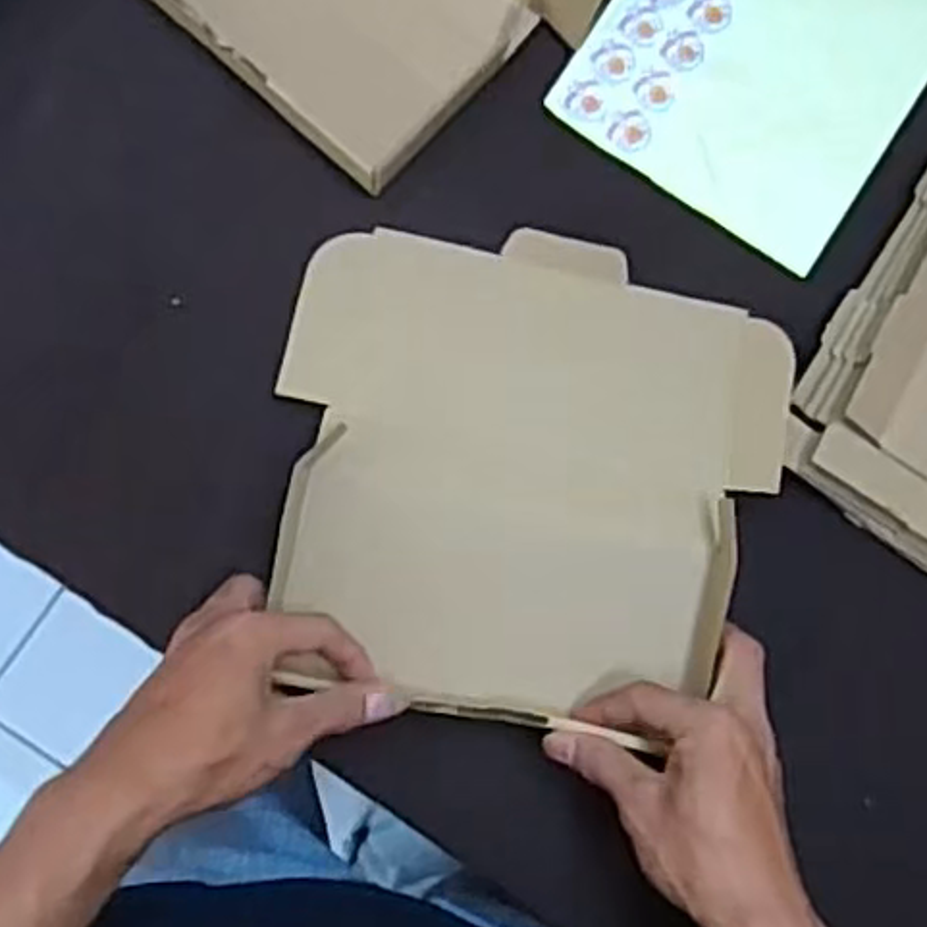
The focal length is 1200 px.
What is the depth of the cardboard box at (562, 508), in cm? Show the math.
Endpoints: (275, 393), (792, 393)
Physical size ≈ 24.9 cm
Apparent size = 792 - 275 = 517 px
Distance from the camera = focal length × physical size / apparent size = 1200 × 24.9 / 517 = 57.8 cm
